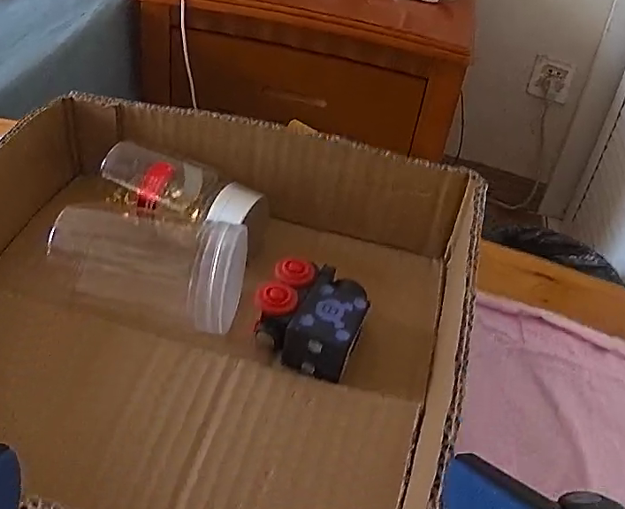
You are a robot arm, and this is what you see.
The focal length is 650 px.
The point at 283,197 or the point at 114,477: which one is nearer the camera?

The point at 114,477

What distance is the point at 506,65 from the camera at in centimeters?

About 122.0 centimeters

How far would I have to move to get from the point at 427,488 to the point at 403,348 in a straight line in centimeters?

About 12.3 centimeters

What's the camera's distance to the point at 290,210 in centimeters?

About 38.2 centimeters

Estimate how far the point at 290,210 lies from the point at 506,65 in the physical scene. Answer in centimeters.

About 99.0 centimeters

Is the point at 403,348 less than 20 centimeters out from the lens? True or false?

False

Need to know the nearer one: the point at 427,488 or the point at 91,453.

The point at 427,488

